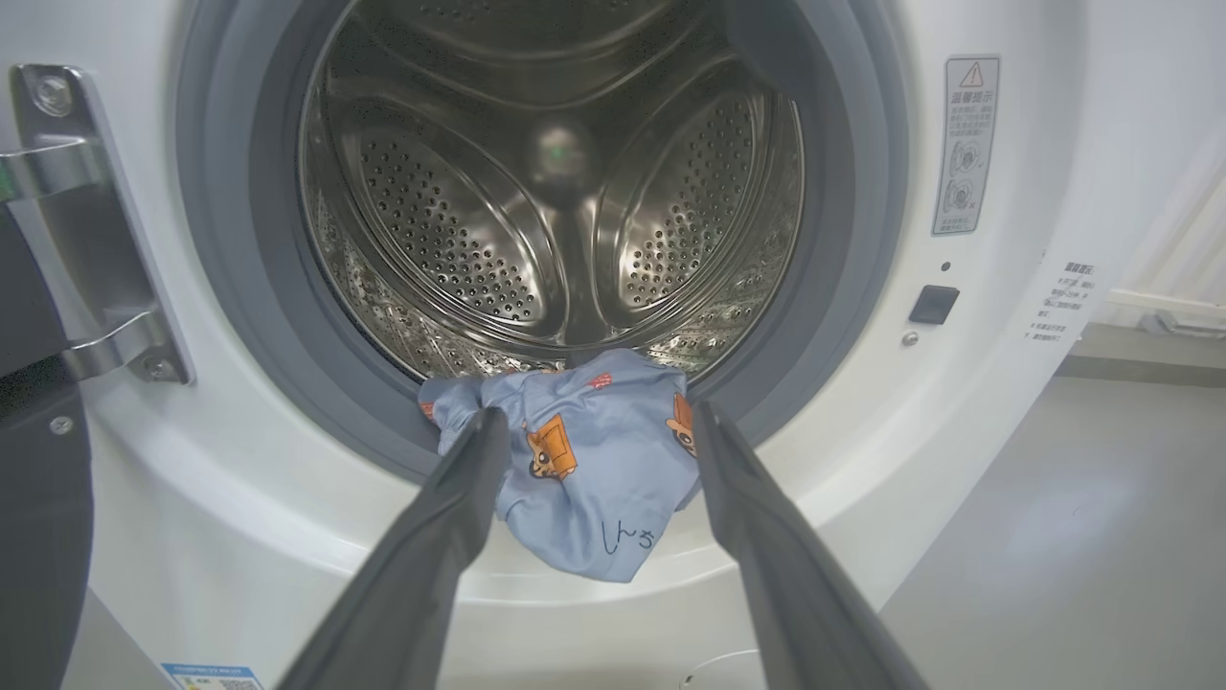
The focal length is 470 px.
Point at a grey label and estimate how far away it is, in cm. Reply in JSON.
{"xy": [965, 145], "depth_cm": 21.6}
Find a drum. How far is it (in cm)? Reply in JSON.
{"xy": [555, 191], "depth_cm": 54.6}
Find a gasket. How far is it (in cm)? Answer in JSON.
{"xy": [842, 240], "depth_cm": 24.2}
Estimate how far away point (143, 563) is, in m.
0.268
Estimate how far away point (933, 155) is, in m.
0.218
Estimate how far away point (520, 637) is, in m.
0.345
